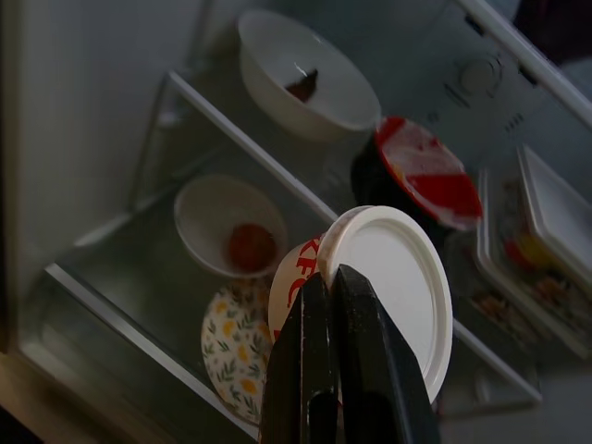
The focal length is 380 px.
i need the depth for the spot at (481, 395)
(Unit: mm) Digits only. 397
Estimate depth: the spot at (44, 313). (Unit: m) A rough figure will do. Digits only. 0.47
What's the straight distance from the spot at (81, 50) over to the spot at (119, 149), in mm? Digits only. 127
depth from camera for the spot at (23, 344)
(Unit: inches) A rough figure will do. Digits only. 20
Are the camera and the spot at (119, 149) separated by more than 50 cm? No.
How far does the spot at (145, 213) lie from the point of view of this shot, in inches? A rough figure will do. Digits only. 19
